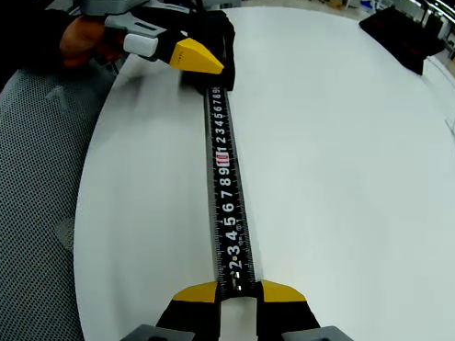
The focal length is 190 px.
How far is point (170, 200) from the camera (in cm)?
15.3
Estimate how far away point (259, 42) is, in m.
0.25
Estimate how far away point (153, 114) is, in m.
0.20
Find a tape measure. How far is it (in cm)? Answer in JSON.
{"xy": [235, 277], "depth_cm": 10.7}
